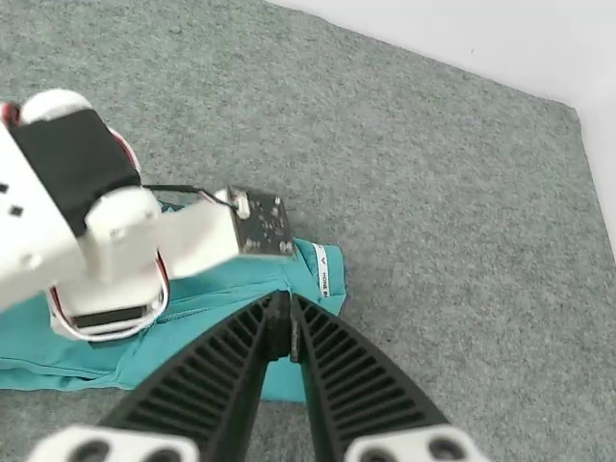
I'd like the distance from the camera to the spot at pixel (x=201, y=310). 31.2 centimetres
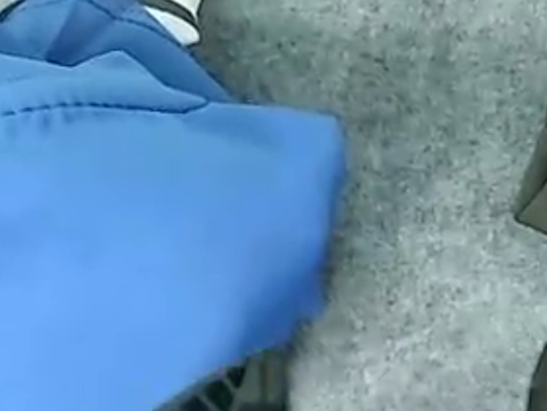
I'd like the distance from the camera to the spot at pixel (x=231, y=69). 26.3 centimetres
